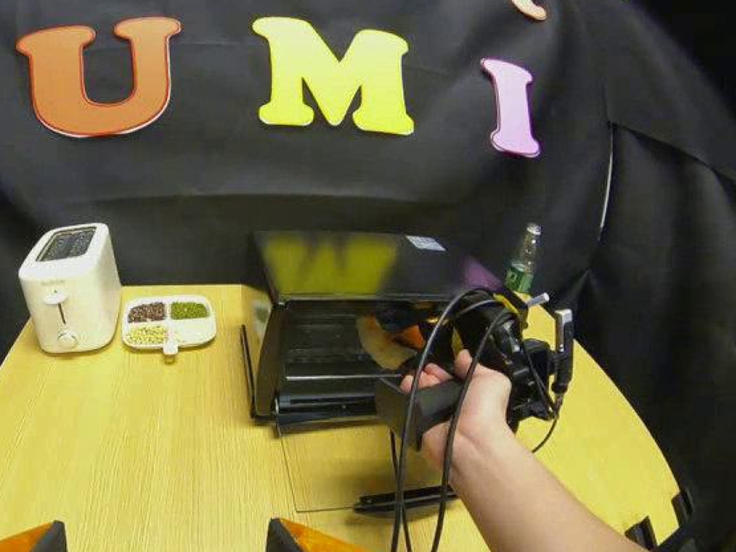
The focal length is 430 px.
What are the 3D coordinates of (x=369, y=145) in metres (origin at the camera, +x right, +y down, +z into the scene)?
(0.025, -0.302, 0.850)

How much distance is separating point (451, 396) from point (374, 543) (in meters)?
0.200

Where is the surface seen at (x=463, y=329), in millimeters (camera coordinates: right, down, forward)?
(86, 48, 365)

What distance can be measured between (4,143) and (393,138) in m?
0.758

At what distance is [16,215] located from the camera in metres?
0.585

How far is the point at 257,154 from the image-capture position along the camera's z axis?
0.768 metres

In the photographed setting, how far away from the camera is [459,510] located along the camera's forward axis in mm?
411

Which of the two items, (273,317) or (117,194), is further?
(117,194)

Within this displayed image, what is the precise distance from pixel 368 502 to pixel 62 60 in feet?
2.943

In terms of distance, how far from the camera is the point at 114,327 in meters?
0.535

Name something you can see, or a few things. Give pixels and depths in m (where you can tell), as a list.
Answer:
- boxy black electric oven (350,324)
- pale woodgrain table (133,488): 0.318 m

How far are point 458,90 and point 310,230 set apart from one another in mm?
520

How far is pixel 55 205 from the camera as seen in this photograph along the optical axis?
0.621 meters

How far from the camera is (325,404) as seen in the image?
479 millimetres

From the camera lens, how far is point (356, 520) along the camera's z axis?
1.204 feet

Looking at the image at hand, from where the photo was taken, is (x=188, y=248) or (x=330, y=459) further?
(x=188, y=248)

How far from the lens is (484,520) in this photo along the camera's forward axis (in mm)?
236
